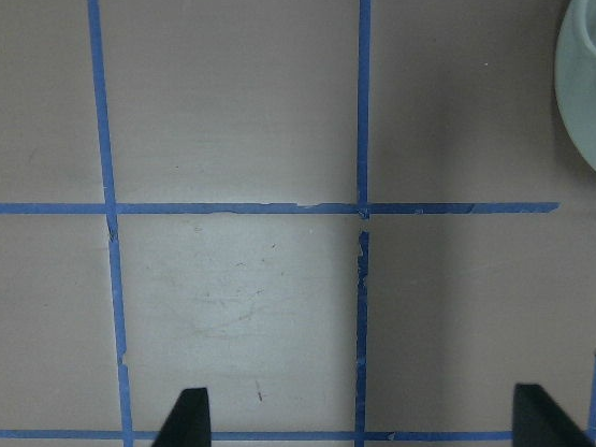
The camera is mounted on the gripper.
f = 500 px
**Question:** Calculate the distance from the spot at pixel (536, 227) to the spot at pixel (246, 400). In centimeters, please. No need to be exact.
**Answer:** ~32 cm

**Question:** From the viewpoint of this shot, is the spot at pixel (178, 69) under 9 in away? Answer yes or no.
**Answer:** No.

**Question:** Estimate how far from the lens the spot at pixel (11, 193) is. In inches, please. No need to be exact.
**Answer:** 19 in.

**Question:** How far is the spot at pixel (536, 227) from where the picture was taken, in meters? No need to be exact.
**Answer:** The spot at pixel (536, 227) sits about 0.45 m away.

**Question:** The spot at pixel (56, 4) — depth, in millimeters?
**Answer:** That's 432 mm.

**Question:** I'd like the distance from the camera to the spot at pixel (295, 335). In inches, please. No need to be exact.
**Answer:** Maybe 19 in.

